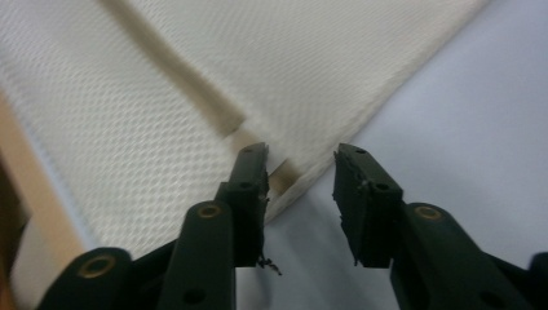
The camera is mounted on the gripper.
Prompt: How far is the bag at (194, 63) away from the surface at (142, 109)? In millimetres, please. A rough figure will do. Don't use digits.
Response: Thirty-seven millimetres.

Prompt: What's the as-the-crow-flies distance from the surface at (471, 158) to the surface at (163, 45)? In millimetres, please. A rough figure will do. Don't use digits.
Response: One hundred seventy-five millimetres.

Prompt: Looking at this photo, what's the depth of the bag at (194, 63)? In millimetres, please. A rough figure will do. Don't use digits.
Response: One hundred fifty-six millimetres.

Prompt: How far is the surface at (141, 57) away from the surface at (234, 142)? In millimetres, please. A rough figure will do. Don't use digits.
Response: Eighty-five millimetres.

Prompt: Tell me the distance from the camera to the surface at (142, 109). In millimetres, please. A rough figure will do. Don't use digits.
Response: One hundred forty-five millimetres.

